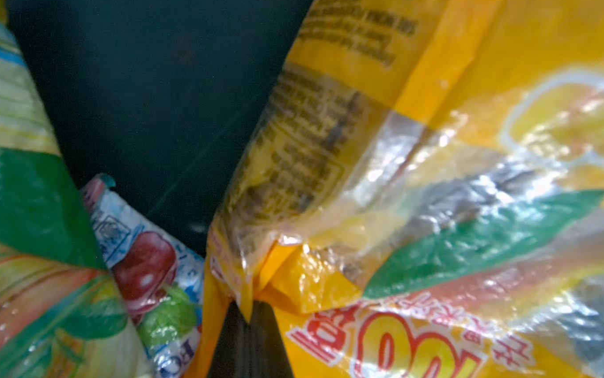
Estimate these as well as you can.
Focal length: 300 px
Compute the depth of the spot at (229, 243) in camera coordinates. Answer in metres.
0.084

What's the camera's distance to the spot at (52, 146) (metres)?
0.075

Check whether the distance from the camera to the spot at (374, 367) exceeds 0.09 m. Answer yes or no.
yes

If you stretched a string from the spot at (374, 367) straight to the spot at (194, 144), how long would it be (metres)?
0.101

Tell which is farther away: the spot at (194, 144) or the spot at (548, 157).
spot at (194, 144)

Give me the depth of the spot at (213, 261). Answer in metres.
0.092

